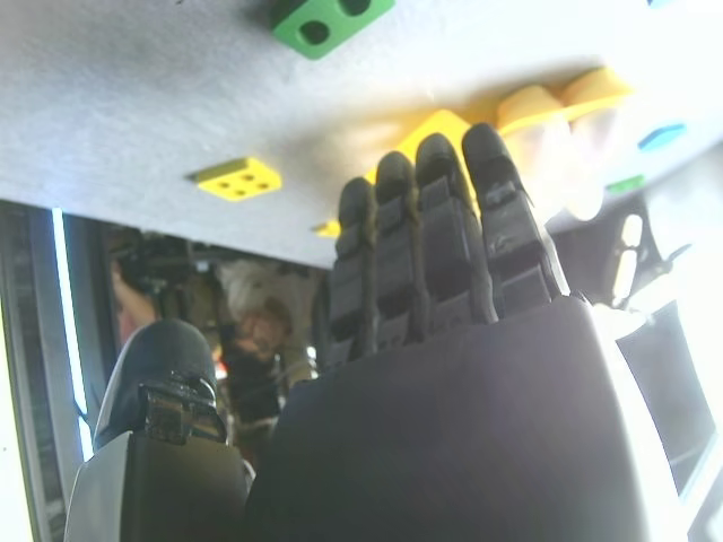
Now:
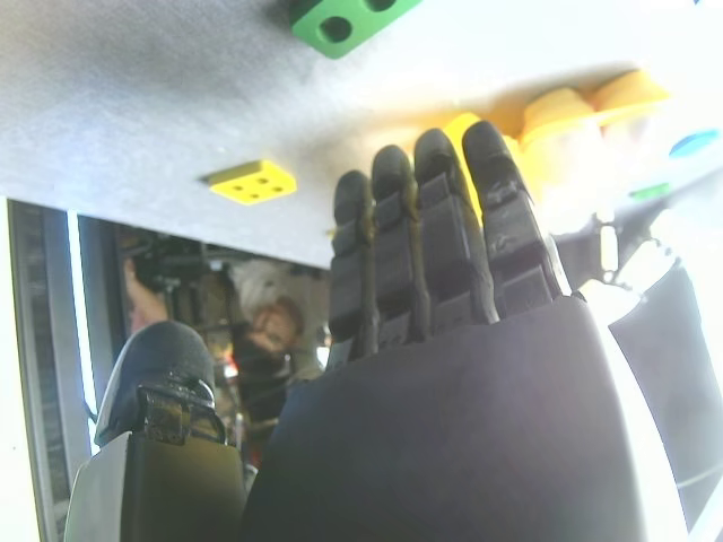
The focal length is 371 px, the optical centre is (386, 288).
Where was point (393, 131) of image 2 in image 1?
[374, 128]
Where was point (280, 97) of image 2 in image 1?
[264, 96]
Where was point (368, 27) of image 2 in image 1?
[345, 30]
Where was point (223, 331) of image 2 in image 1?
[211, 332]
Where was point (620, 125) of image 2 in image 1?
[588, 121]
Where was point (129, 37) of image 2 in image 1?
[119, 41]
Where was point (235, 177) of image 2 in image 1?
[222, 175]
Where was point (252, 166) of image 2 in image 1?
[238, 163]
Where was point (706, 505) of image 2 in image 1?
[685, 484]
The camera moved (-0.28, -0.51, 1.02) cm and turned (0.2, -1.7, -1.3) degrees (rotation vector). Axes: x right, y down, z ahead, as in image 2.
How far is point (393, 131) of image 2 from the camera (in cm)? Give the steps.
Match in image 1: (374, 128)
Lens distortion: small
Without the rotation = (374, 128) rotated by (-0.2, 1.7, 1.3) degrees = (389, 129)
Disparity in x = 389 − 393 = -4 px, too small to triangulate
Estimated depth ≈ 22.3 cm
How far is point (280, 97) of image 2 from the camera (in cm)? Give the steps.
Match in image 1: (264, 96)
Lens distortion: small
Without the rotation = (264, 96) rotated by (-0.2, 1.7, 1.3) degrees = (281, 97)
Disparity in x = 281 − 280 = 1 px, too small to triangulate
Estimated depth ≈ 17.4 cm
